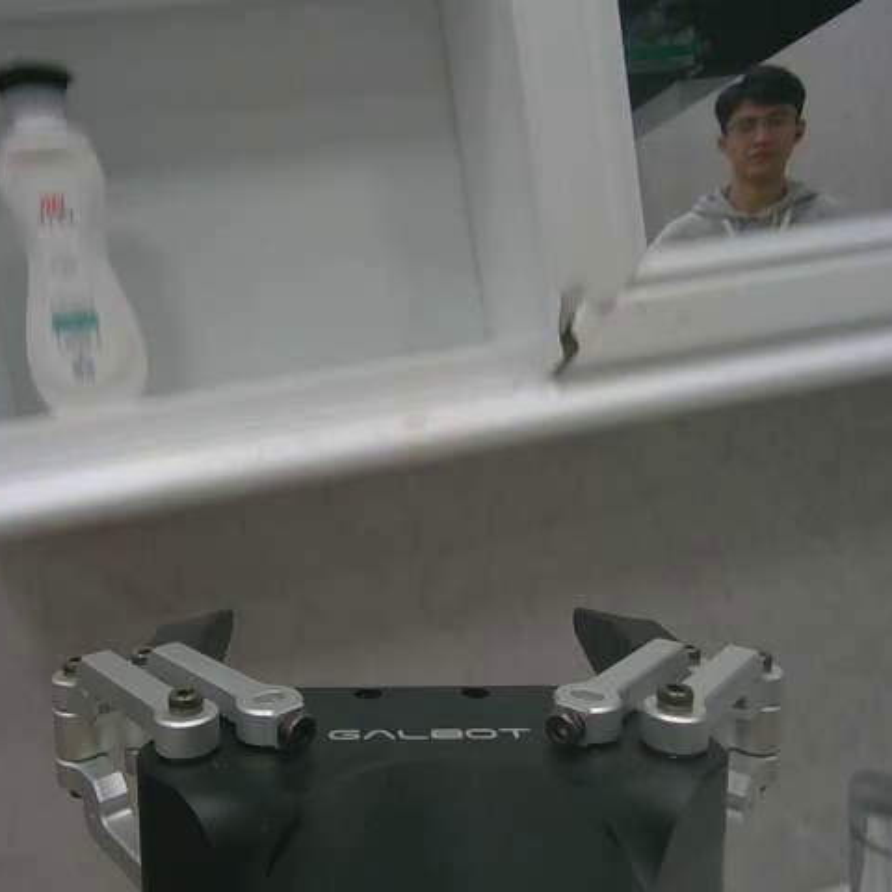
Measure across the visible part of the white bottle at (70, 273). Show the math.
True span ≈ 15.4 cm
Opposite edges: (31, 63), (95, 400)
Apparent span = √((95 − 31)² + (400 − 63)²) = 343 px
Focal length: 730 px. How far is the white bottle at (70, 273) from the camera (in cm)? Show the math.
Depth = focal length × true span ÷ apparent span = 730 × 15.4 ÷ 343 = 32.8 cm
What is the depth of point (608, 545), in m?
0.47
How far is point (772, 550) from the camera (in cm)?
49.7
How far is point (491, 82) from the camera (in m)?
0.37
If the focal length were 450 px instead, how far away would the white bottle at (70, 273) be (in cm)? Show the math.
Depth = focal length × true span ÷ apparent span = 450 × 15.4 ÷ 343 = 20.2 cm
